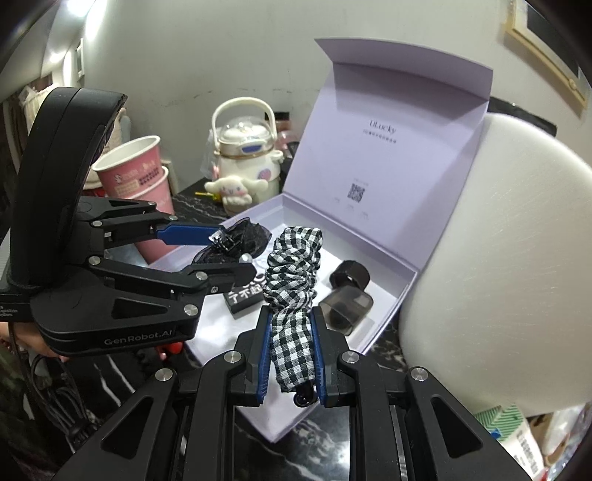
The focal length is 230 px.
What's the camera depth reading for the spot at pixel (411, 161) (m)? Roughly is fine. Tell me briefly. Answer: Looks like 0.21 m.
For the spot at pixel (331, 220) and the spot at pixel (185, 85), whose distance to the camera is larger? Tell me briefly. Answer: The spot at pixel (185, 85).
Given 0.1 m, is the spot at pixel (234, 100) nearer the camera than that? Answer: no
How far does the spot at pixel (359, 286) lie from the point of view of this shot (m)? Roughly is fine. Tell me briefly. Answer: Somewhere near 0.24 m.
How far do you reckon the spot at pixel (185, 85) is from the spot at pixel (234, 100) (m)? Roughly is fine. Answer in a sentence. Answer: I get 0.51 m.
